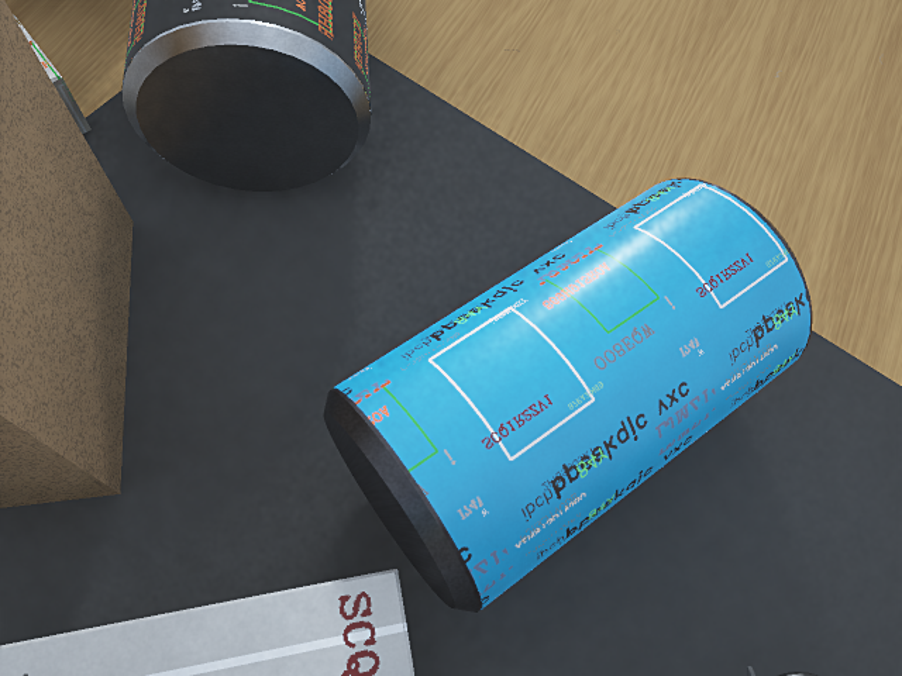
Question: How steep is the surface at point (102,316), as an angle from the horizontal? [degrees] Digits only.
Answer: 90

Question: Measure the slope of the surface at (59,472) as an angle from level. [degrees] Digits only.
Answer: 90

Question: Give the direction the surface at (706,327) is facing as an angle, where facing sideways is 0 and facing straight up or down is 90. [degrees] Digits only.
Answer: 64

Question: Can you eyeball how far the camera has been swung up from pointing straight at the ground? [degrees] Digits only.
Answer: 25

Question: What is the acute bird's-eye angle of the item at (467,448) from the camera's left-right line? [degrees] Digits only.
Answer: 36

